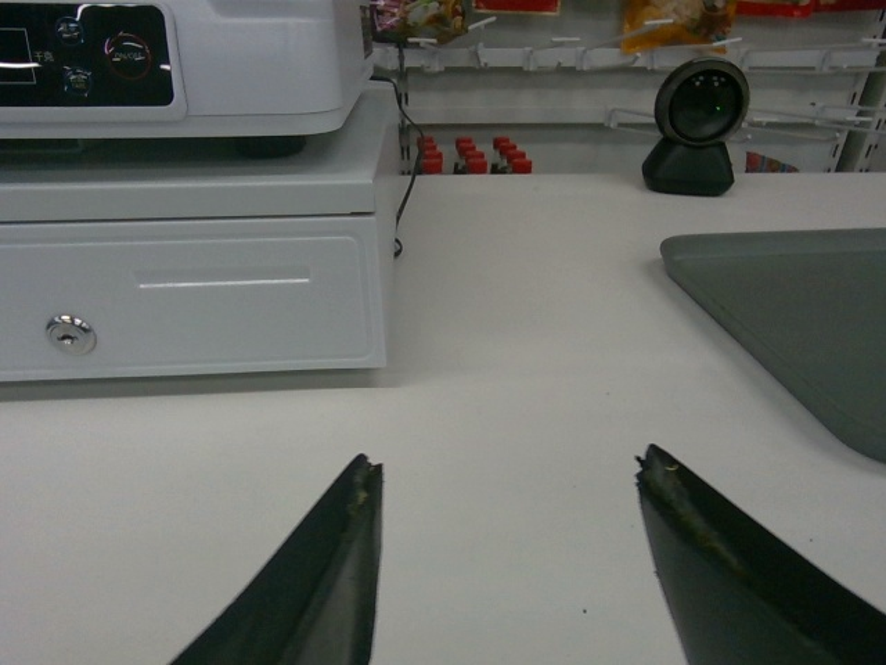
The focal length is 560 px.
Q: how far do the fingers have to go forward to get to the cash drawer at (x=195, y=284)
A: 16.2 cm
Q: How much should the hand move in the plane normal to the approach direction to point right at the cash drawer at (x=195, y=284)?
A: left by 12.6 cm, down by 3.8 cm
